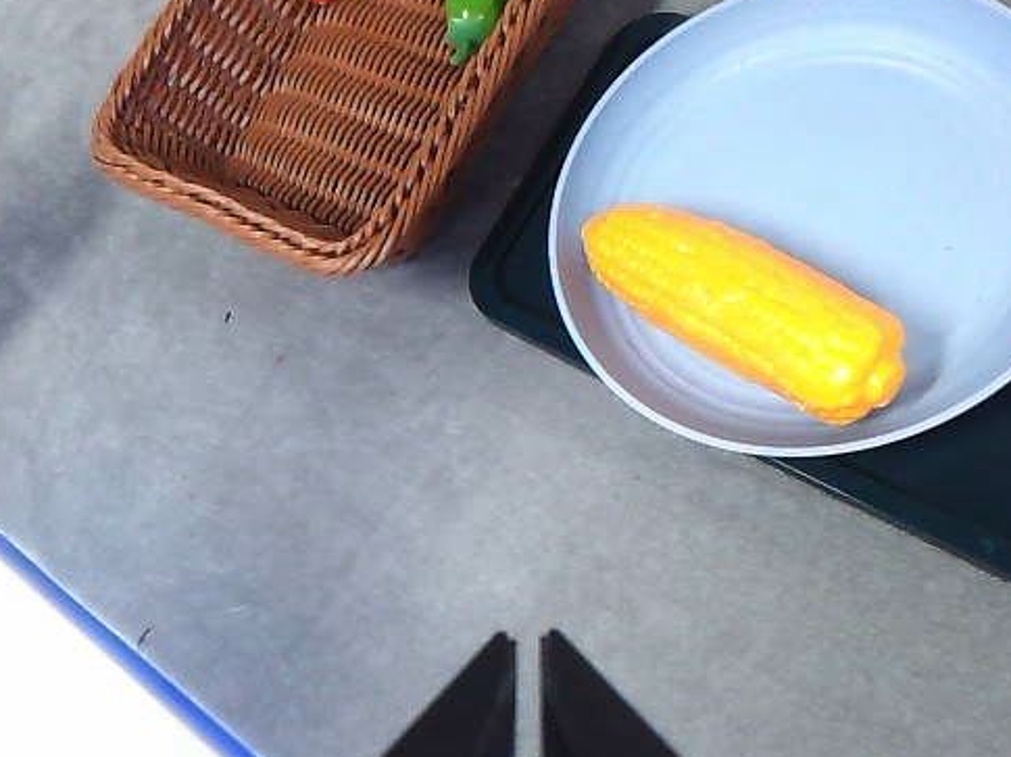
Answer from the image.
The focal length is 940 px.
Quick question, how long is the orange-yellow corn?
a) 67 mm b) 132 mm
b)
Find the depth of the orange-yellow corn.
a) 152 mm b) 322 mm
b)
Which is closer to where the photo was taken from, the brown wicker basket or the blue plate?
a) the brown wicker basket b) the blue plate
b)
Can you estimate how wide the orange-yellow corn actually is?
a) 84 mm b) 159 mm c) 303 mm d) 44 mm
d)
